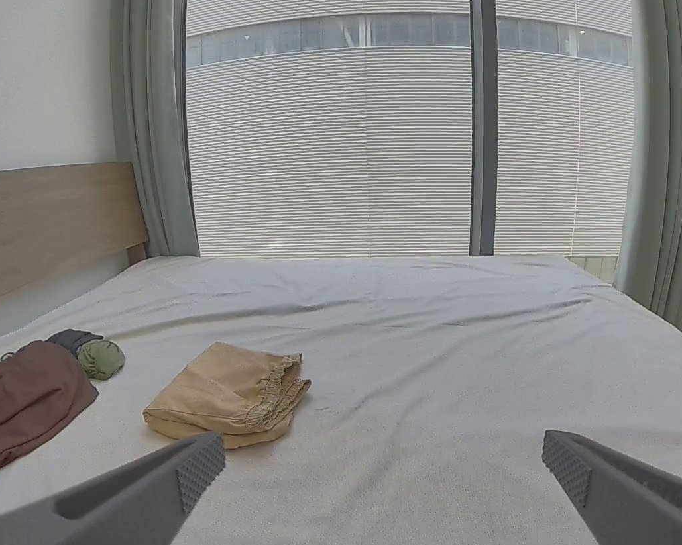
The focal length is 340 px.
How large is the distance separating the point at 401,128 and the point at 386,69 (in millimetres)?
278

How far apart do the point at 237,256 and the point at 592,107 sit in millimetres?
1816

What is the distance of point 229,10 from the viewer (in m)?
1.384

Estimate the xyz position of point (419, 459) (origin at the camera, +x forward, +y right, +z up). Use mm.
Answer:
(434, 103, -259)

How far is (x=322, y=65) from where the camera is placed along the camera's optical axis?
4.630 ft

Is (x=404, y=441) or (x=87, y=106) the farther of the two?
(x=87, y=106)

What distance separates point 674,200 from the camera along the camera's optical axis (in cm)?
107.8

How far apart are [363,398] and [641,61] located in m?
1.722

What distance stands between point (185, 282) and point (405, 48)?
1.351 m

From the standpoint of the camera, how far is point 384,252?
1.605m

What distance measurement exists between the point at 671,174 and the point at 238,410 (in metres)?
1.814

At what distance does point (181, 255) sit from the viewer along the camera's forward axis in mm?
1621

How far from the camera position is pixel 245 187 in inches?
62.84

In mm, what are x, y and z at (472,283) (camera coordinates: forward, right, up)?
(1081, 430, -38)

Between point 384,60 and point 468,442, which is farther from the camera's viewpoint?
point 384,60

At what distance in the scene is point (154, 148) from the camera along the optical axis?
142.2cm

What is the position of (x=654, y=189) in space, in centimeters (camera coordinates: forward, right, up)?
(110.4, 135.2, 36.2)

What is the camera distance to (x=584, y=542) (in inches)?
10.30

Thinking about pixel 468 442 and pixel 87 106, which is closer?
pixel 468 442

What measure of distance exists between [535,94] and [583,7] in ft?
1.738

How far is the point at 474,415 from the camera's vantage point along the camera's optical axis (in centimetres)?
50.2
